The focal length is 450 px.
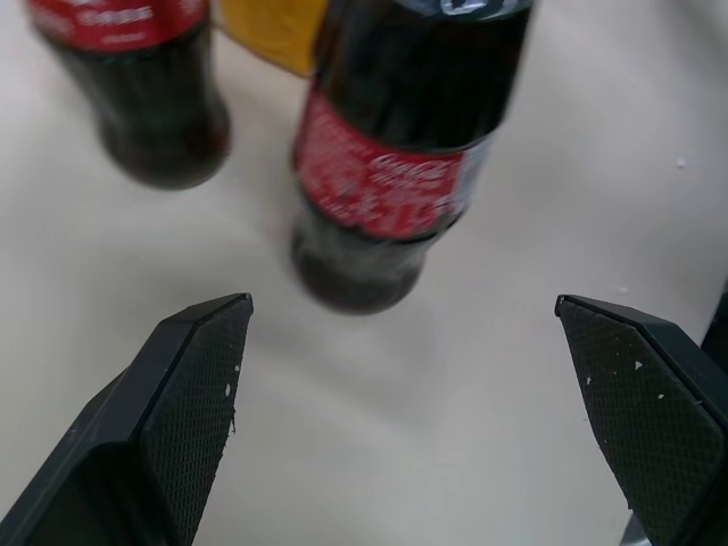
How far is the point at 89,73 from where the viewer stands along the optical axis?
0.484ft

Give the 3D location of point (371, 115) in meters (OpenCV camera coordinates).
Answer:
(0.002, -0.036, 0.101)

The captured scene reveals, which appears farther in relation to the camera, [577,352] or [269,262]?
[269,262]

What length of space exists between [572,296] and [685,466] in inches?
1.68

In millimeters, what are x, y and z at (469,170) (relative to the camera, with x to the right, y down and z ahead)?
(27, -27, 115)

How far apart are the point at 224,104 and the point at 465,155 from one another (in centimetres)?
15.0

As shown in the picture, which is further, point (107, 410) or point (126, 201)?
point (126, 201)

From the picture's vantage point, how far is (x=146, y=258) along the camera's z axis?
7.25 inches

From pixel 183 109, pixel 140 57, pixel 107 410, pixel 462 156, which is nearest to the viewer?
pixel 107 410

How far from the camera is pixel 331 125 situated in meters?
0.109

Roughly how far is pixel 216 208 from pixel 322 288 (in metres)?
0.060

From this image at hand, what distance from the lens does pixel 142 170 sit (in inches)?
7.73

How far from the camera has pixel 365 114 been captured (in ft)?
0.331

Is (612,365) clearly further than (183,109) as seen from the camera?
No

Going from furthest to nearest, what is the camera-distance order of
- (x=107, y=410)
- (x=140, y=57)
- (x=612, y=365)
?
(x=140, y=57)
(x=612, y=365)
(x=107, y=410)

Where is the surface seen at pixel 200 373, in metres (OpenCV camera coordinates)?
(-0.027, 0.016, 0.074)

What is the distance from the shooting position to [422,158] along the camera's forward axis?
10.5 centimetres

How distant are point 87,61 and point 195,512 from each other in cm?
14.3

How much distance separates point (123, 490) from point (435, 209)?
9.3cm

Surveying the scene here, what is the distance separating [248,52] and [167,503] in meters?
0.225

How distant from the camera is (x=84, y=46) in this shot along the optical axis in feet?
0.447

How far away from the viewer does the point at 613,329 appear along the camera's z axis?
0.082 m

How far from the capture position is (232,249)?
19.2 cm
